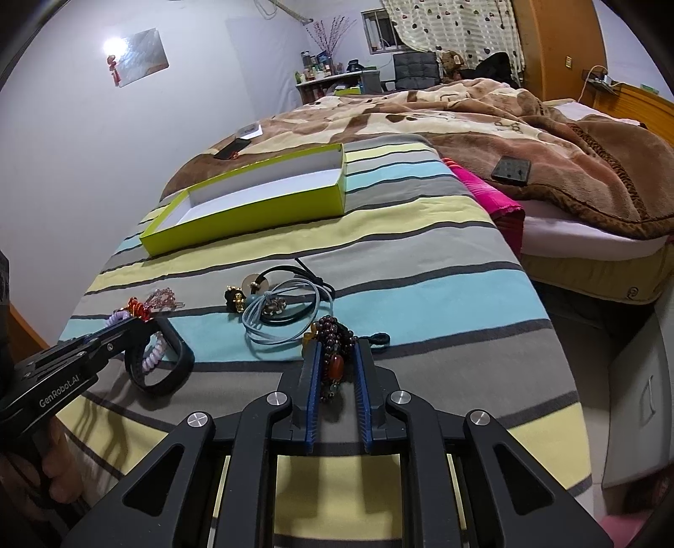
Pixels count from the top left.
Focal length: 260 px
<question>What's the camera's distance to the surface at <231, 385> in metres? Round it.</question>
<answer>0.14 meters</answer>
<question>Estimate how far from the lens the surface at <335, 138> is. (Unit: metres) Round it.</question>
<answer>0.70 meters</answer>
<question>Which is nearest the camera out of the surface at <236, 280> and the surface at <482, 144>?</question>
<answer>The surface at <236, 280></answer>
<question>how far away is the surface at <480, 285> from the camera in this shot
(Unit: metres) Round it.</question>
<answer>0.15 meters</answer>
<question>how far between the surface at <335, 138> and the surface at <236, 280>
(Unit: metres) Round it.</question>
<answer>0.66 meters</answer>
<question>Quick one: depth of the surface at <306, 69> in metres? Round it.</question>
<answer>2.03 meters</answer>
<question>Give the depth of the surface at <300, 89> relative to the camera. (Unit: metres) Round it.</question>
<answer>2.12 meters</answer>
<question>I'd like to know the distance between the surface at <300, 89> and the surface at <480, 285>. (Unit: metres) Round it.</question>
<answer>2.84 meters</answer>
